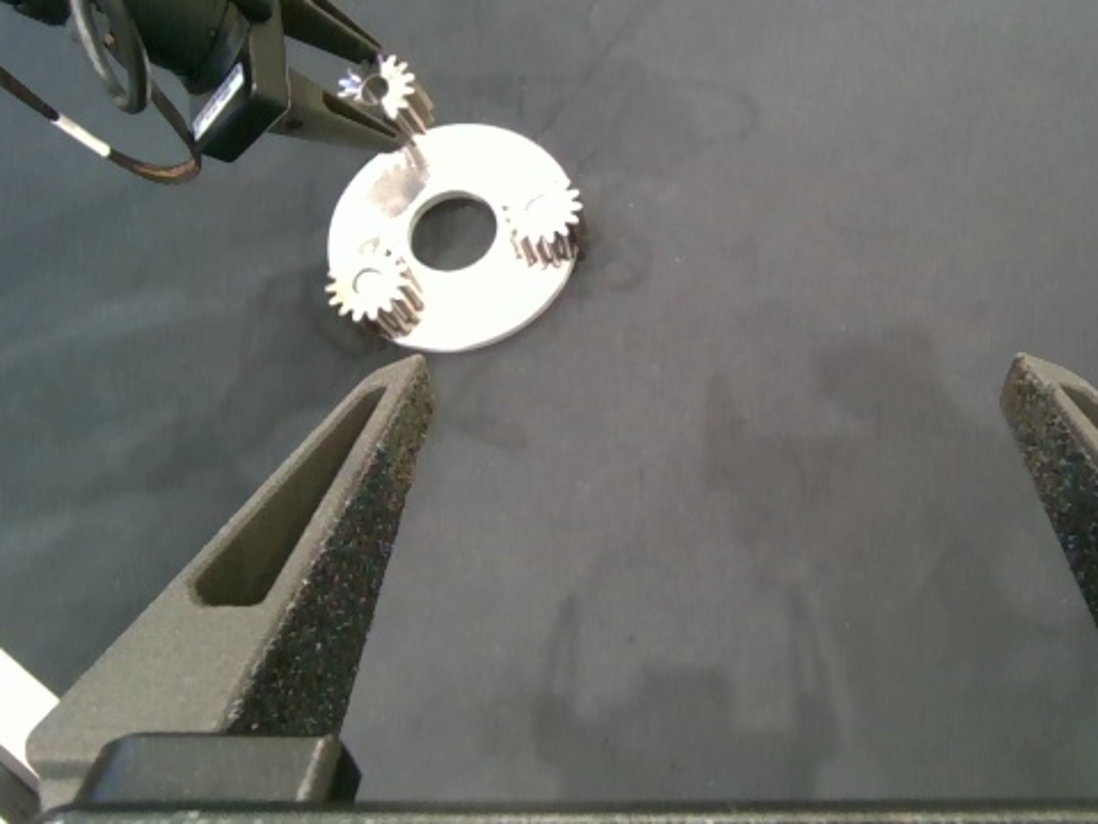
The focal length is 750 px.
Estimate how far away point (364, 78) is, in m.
0.352
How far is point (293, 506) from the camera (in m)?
0.092
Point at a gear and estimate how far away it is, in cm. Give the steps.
Location: (543, 220)
Endpoints: (510, 237), (580, 222)
Size in the image = sqrt((580 - 510)^2 + (237 - 222)^2) = 72 px
Physical size ≈ 3.7 cm
Depth = focal length * physical size / size in the image = 750 * 3.7 / 72 = 38.5 cm
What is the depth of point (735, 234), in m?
0.402
